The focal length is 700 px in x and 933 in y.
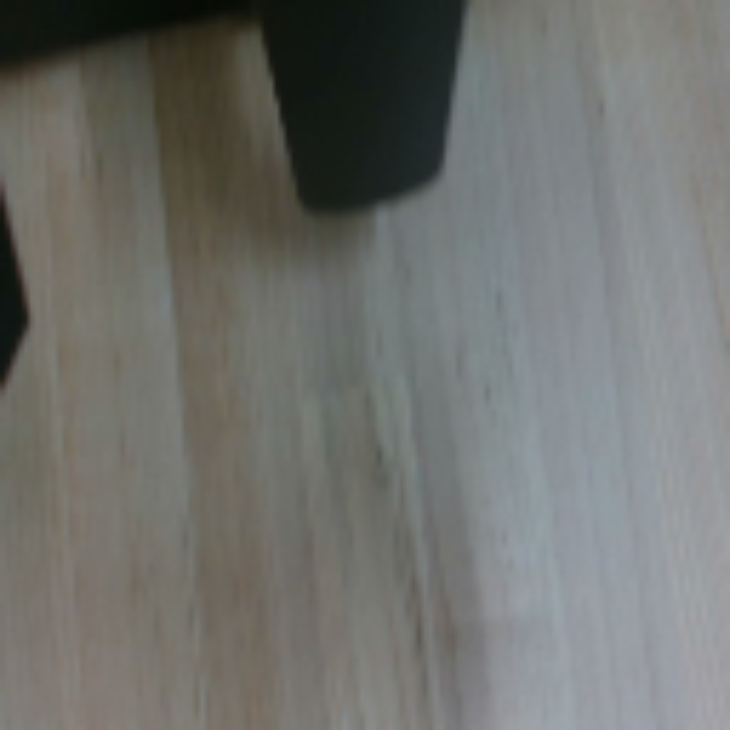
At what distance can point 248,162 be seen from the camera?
208 millimetres

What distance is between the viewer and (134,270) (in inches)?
8.13

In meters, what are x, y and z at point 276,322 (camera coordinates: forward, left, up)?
(0.204, 0.026, 0.009)

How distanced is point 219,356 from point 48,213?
0.198 ft

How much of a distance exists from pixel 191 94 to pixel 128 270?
1.72 inches

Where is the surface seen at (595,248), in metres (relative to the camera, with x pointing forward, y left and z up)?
(0.202, -0.066, 0.025)

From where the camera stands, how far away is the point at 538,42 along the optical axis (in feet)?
0.684

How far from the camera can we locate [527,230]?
0.667ft

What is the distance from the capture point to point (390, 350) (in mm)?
201

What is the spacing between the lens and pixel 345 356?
0.662ft

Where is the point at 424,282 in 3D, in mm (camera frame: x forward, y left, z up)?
(203, -17, 18)

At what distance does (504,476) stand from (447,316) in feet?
0.122

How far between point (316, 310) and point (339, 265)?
0.012 meters

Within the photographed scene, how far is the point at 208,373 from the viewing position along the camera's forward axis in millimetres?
203

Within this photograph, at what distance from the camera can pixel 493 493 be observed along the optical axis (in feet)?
0.644

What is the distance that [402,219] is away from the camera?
0.205 meters

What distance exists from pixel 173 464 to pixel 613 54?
15.5cm

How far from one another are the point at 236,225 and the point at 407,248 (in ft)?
0.165
